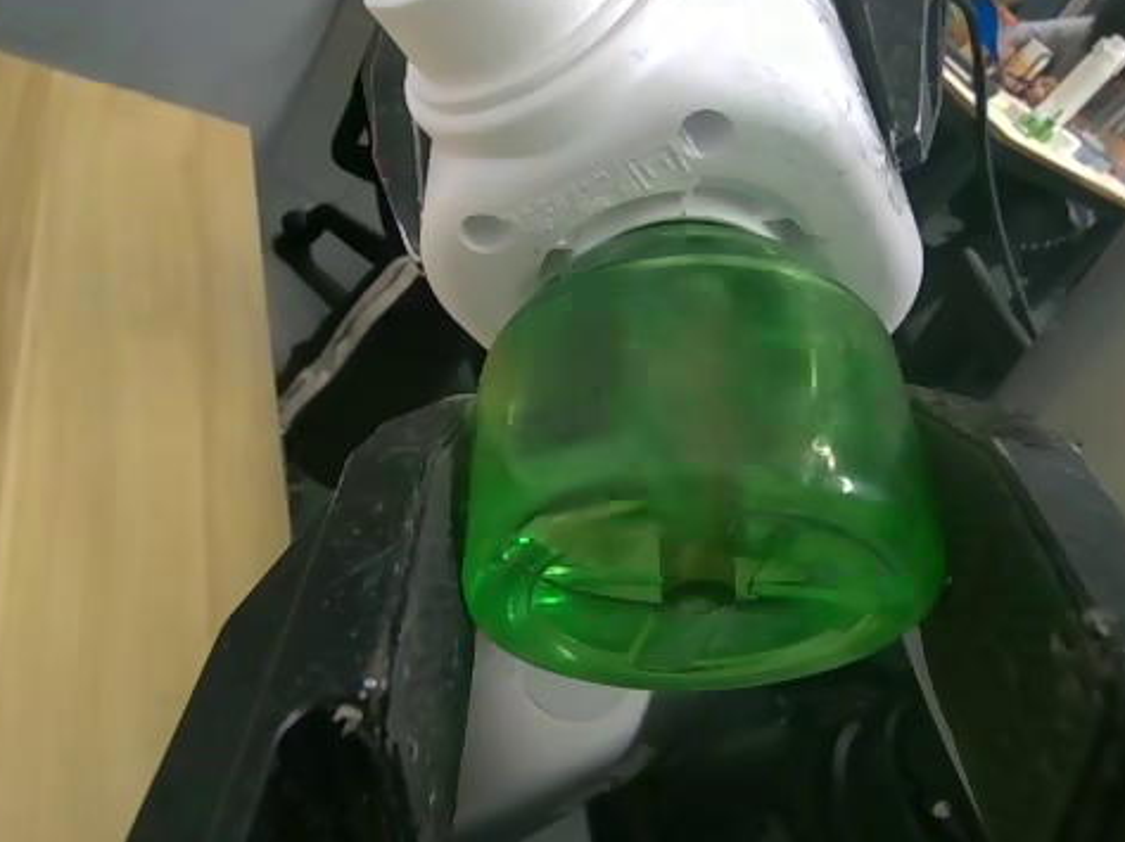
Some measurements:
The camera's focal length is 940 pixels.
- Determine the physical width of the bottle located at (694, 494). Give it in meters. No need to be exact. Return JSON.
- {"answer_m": 0.04}
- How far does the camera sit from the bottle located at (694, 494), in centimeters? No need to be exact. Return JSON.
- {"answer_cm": 7}
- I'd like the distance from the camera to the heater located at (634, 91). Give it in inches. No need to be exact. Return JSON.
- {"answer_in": 3}
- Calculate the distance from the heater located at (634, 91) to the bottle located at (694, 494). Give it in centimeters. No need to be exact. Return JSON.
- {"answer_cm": 4}
